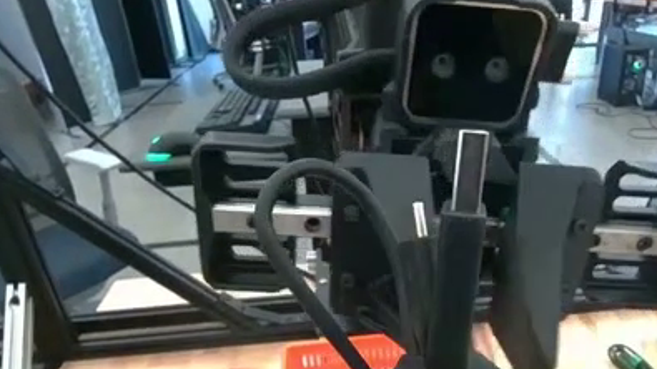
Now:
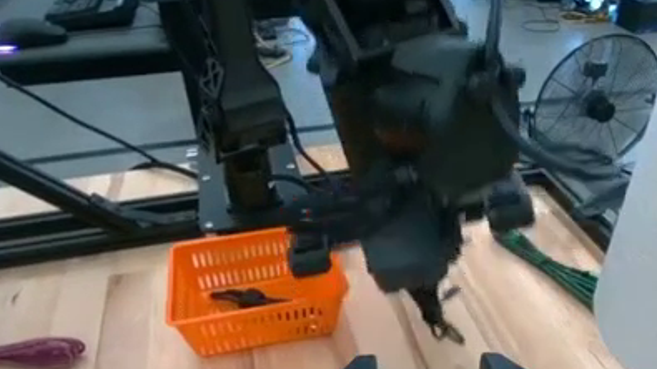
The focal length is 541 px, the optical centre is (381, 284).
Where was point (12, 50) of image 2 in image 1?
[166, 158]
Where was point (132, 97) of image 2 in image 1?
hidden
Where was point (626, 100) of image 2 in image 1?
out of view
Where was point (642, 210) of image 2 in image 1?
out of view
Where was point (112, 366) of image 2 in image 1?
out of view
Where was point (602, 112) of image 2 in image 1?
out of view
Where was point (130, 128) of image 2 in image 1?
hidden
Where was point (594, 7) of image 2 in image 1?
out of view
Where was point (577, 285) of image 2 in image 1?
out of view
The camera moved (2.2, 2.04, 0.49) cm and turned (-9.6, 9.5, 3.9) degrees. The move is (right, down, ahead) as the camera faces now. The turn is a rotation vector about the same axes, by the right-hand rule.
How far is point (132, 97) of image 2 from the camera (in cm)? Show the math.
Match in image 1: hidden, so can't triangulate
Depth by eye ≈ 270.8 cm
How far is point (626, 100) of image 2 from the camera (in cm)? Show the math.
Match in image 1: out of view, so can't triangulate
Depth by eye ≈ 234.2 cm
